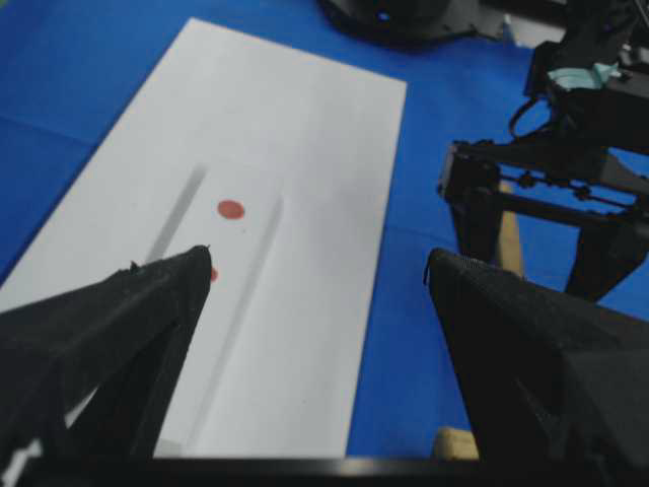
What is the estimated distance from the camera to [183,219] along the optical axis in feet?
1.402

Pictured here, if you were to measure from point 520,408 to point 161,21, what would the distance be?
0.576 meters

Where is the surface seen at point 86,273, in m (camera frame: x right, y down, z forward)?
(-0.142, 0.020, 0.403)

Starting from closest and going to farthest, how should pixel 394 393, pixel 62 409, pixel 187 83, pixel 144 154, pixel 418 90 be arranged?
pixel 62 409
pixel 394 393
pixel 144 154
pixel 187 83
pixel 418 90

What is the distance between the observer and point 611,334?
0.324 ft

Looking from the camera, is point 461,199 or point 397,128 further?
point 397,128

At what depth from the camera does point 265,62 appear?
60.2 cm

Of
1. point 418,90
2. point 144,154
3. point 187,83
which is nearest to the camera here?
point 144,154

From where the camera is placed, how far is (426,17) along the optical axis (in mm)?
695

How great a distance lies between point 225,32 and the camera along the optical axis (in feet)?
2.032

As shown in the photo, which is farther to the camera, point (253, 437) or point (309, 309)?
point (309, 309)

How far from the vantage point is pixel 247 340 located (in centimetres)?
39.8

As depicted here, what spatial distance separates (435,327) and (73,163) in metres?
0.284

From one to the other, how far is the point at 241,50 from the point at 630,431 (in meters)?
0.568

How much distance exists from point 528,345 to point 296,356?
30.4 centimetres

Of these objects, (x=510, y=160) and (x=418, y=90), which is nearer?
(x=510, y=160)

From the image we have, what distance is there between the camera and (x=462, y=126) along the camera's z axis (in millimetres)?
612

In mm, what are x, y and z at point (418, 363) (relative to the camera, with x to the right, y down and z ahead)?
(68, 80, 419)

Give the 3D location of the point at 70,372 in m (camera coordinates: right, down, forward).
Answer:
(-0.035, 0.019, 0.093)

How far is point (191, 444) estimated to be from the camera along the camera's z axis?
1.124ft

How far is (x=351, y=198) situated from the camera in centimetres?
50.4

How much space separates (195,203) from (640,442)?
14.85 inches

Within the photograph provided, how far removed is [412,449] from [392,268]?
0.139 meters
